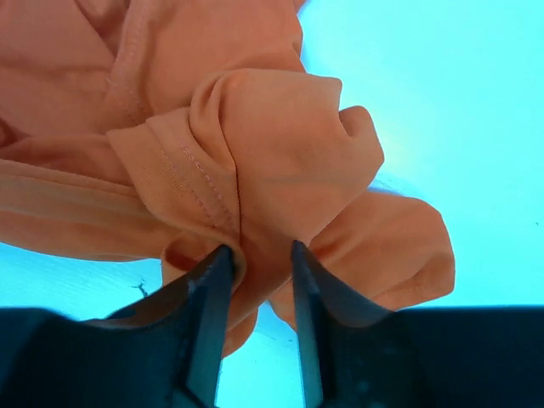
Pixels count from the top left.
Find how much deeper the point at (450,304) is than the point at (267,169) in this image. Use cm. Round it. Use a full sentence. The range offset of the point at (450,304) beyond the point at (267,169) is 11 cm.
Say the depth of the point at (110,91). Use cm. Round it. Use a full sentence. The z-distance from the camera to the point at (110,91) is 18 cm.
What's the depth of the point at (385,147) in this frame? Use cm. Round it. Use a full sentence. The range from the camera to the point at (385,147) is 22 cm.
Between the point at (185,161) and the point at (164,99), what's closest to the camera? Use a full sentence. Of the point at (185,161) and the point at (164,99), the one in front from the camera's view is the point at (185,161).
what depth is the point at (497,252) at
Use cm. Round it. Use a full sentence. The point at (497,252) appears at a camera distance of 25 cm.
